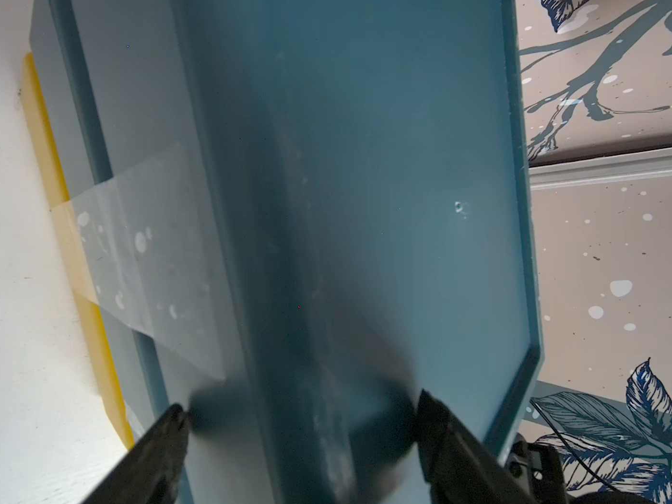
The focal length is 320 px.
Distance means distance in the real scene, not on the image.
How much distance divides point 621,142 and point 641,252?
0.679ft

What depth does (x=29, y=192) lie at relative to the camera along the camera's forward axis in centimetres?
18.5

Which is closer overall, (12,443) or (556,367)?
(12,443)

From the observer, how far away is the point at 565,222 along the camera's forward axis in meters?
0.77

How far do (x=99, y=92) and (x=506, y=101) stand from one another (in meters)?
0.18

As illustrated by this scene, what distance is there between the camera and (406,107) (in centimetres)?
10.1

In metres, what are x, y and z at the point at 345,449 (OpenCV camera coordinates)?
(0.002, 0.040, 0.074)

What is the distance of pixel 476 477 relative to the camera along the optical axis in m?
0.07

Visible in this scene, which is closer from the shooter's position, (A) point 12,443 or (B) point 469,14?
(B) point 469,14

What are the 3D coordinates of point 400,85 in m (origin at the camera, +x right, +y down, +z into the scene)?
(0.019, -0.048, 0.098)

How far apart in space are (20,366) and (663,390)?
92.1 cm

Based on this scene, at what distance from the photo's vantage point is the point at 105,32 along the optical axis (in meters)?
0.08

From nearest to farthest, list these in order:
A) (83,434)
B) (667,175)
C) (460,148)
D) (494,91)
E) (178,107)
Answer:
(178,107), (460,148), (494,91), (83,434), (667,175)

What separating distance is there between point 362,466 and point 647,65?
2.118 feet

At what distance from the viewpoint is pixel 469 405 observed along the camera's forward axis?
0.13 meters

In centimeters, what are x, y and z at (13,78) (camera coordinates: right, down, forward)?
(-20.3, -10.2, 17.6)

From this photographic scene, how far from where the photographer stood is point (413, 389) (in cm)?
10.1

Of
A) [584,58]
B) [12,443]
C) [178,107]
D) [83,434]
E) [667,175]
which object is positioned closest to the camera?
[178,107]

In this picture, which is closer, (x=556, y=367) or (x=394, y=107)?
(x=394, y=107)

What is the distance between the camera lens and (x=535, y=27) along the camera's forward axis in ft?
1.35

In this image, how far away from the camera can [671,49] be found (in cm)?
44.6

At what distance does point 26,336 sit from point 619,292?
2.976 ft

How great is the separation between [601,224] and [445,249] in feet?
2.59
